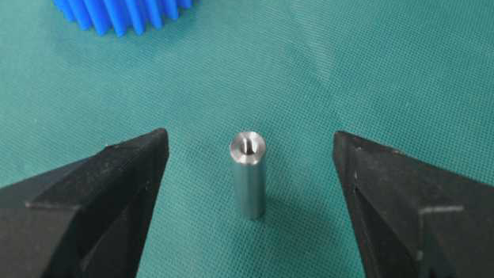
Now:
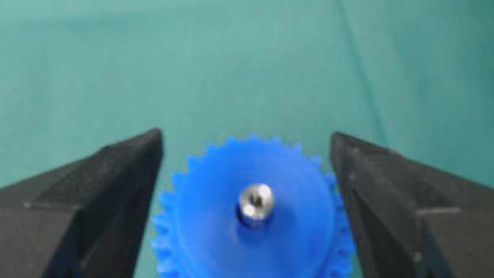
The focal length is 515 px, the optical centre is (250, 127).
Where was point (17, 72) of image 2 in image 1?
out of view
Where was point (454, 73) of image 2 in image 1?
out of view
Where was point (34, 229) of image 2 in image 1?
on the gripper
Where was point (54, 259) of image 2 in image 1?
on the gripper
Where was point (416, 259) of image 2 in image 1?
on the gripper
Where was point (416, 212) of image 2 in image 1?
on the gripper
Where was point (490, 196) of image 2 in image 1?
on the gripper
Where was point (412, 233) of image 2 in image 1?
on the gripper
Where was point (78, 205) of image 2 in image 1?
on the gripper
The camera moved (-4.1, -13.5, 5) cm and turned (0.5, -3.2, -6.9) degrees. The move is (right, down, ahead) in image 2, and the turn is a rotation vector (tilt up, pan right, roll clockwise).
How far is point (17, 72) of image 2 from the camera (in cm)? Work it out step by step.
Match in image 1: out of view, so can't triangulate
Depth: about 27.0 cm
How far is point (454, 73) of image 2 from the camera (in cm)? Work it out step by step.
Match in image 1: out of view, so can't triangulate
Depth: about 26.9 cm
